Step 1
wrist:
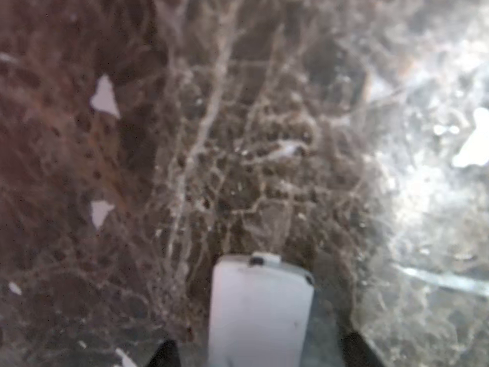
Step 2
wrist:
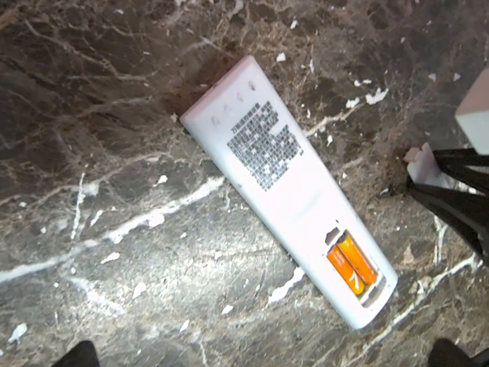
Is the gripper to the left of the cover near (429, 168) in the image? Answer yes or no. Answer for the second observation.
yes
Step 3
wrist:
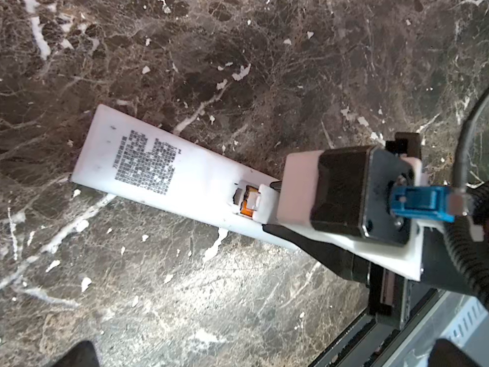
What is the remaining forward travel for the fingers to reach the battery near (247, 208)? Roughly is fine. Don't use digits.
six inches
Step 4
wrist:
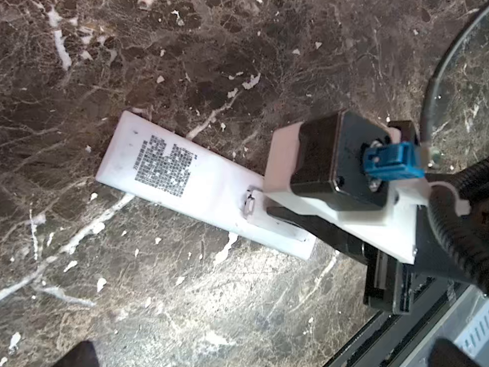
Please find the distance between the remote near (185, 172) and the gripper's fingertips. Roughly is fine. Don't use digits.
seven inches
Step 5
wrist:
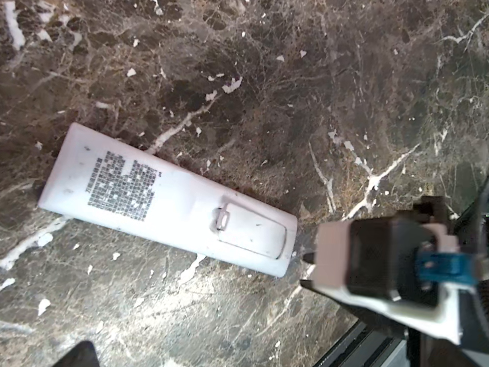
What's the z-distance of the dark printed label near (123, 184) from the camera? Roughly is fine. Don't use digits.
eight inches
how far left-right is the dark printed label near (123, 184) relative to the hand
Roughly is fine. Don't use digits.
left: three inches
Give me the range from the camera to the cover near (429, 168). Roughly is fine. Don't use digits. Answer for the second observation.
ten inches
